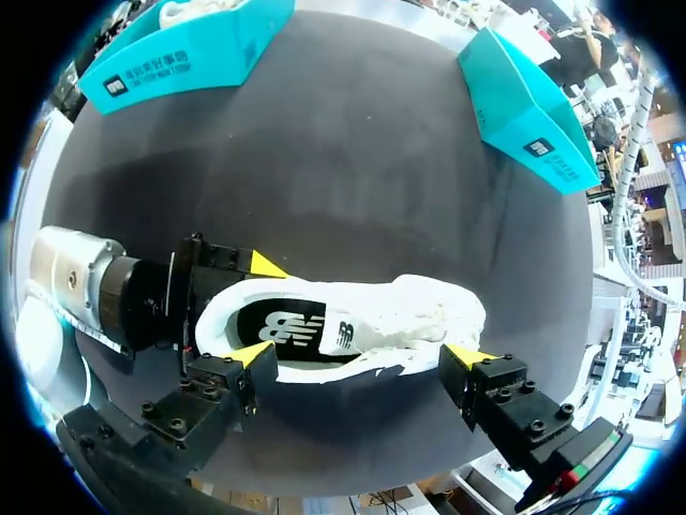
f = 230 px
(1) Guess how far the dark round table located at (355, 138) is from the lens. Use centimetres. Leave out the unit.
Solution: 26.1
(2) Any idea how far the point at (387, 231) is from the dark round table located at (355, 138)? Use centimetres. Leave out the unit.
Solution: 12.9
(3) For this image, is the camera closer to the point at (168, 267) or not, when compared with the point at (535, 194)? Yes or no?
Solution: Yes
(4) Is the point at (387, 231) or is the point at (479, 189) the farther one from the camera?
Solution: point at (479, 189)
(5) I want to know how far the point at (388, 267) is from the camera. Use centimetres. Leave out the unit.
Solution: 26.3
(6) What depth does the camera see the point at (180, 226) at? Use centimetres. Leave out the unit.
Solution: 20.2
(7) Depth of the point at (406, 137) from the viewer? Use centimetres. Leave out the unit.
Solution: 28.1
